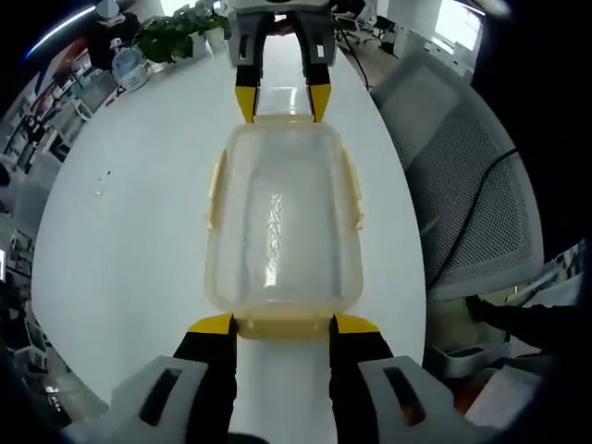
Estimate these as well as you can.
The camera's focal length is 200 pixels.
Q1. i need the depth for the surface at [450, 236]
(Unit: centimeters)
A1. approx. 19.7 centimeters

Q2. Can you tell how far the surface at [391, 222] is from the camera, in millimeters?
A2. approx. 234 millimeters

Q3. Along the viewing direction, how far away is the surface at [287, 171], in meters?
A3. approx. 0.192 meters

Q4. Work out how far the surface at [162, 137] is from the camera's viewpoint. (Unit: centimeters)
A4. approx. 31.2 centimeters

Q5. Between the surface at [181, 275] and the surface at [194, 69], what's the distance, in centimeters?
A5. approx. 65.6 centimeters

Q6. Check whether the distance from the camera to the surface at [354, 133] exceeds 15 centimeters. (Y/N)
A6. Y

